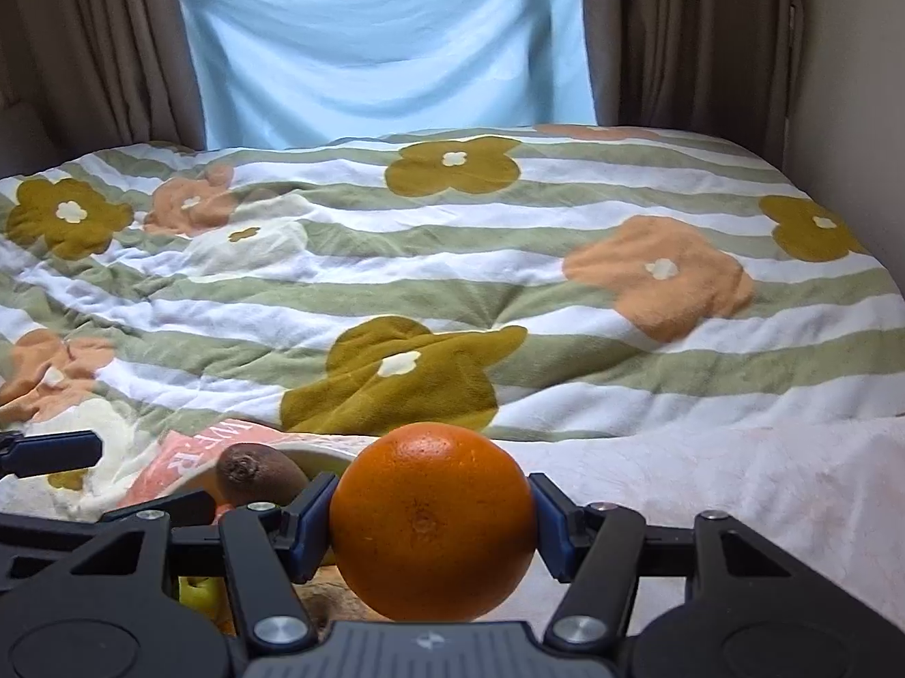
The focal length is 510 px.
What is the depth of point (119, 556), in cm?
7.6
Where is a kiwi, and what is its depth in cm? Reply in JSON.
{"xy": [252, 473], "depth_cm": 23.2}
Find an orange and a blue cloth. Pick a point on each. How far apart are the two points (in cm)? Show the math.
Orange: pixel (431, 510), depth ≈ 11.0 cm
Blue cloth: pixel (313, 42), depth ≈ 121.0 cm
Gap across the image ≈ 98.9 cm
Depth gap = 121.0 - 11.0 = 110.0 cm
Straight-line distance = √(gap across the image² + depth gap²) = √(98.9² + 110.0²) = 147.9 cm
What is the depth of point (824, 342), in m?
0.55
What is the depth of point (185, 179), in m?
1.10
